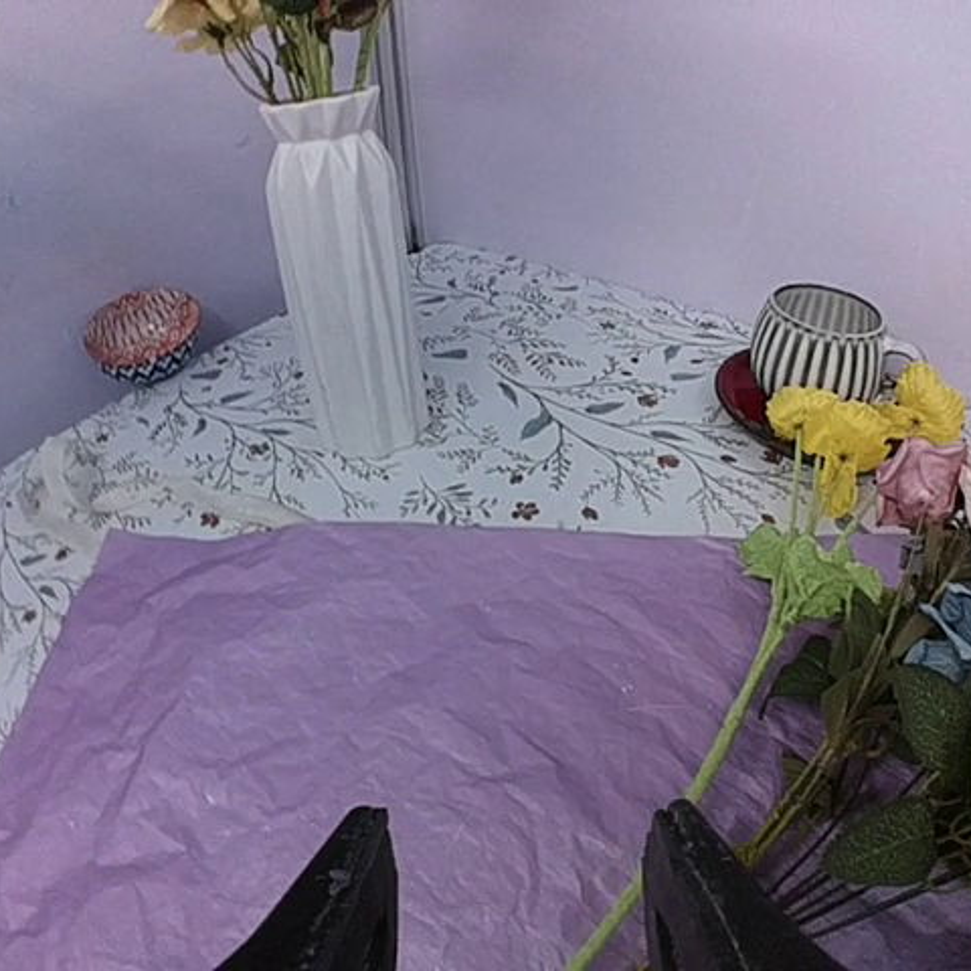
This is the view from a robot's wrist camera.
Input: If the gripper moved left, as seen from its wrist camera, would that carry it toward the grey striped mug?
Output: no
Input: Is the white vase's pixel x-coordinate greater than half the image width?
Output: no
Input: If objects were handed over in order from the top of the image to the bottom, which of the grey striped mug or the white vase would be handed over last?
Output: the grey striped mug
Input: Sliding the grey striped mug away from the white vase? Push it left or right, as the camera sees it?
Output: right
